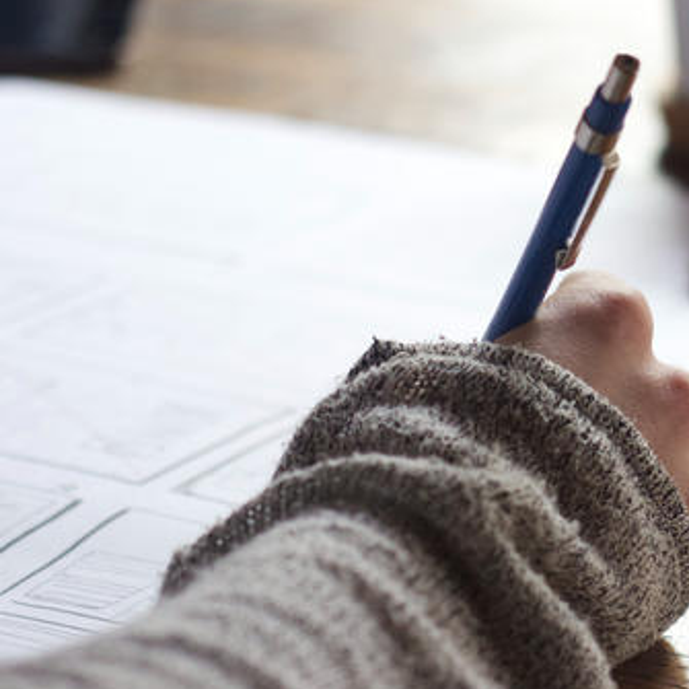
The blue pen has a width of 10 millimeters.
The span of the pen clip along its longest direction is 26 millimeters.
